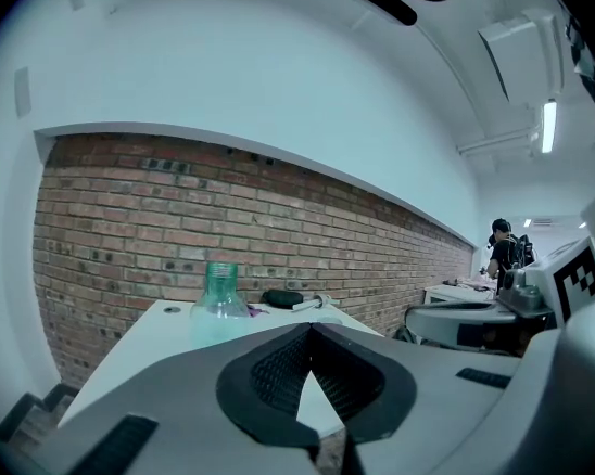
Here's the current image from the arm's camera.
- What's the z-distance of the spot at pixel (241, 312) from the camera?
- About 31 cm from the camera.
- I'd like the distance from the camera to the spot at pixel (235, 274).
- Approximately 32 cm.
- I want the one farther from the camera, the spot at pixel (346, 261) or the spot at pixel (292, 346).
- Probably the spot at pixel (346, 261).
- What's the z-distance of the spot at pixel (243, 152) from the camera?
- Maybe 71 cm.
